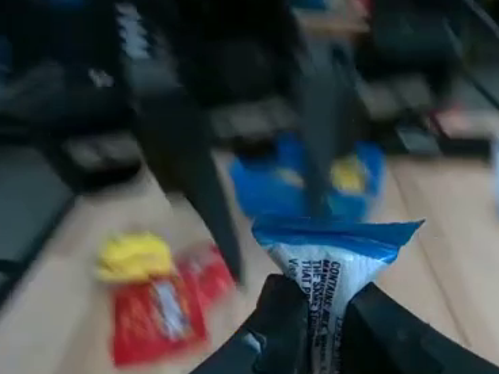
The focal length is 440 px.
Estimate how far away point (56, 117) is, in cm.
18.1
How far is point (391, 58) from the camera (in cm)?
18.9
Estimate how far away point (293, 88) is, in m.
0.191
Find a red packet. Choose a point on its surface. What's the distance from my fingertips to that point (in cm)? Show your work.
Where the fingertips would meet: at (330, 295), depth: about 10.9 cm
Red packet: at (160, 328), depth: about 34.0 cm
Ahead = object depth - fingertip depth = 34.0 - 10.9 = 23.1 cm
Right of the fingertips: about -10.8 cm
Down from the fingertips: about 6.6 cm
Straight-line distance = sqrt(ahead^2 + right^2 + down^2) = sqrt(23.1^2 + (-10.8)^2 + 6.6^2) = 26.3 cm
